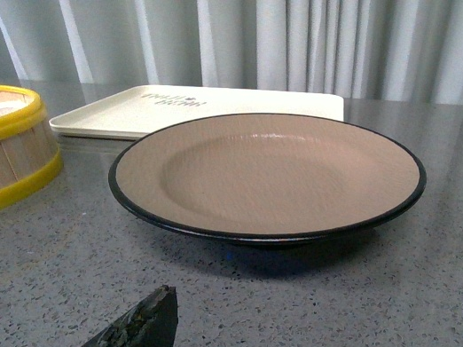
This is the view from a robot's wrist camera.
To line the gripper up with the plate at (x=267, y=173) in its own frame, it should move 0.023 meters to the left and 0.050 meters down.
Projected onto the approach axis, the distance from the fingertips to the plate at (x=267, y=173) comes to 0.207 meters.
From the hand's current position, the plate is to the left.
